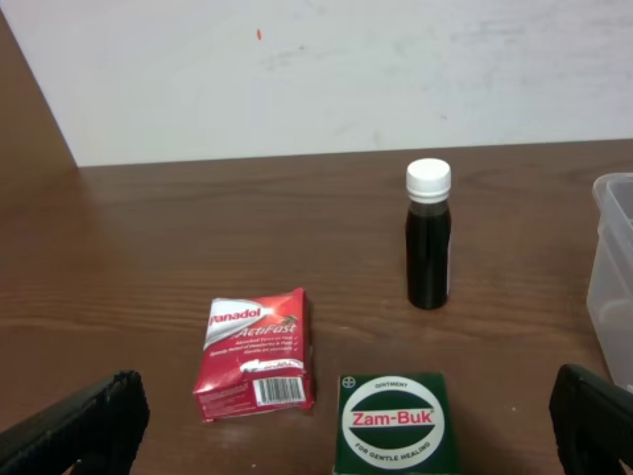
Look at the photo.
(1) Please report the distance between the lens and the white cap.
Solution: Depth: 0.286 meters.
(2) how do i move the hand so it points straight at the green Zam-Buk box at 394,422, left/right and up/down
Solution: 0.032 meters to the right and 0.122 meters down.
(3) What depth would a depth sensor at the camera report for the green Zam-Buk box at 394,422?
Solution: That's 0.234 meters.
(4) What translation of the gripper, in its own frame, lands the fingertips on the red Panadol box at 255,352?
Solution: It's 0.053 meters to the left, 0.114 meters down and 0.142 meters forward in the gripper's frame.
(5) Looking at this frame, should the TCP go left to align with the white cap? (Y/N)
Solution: N
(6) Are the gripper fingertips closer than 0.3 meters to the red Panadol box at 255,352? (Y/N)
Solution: Y
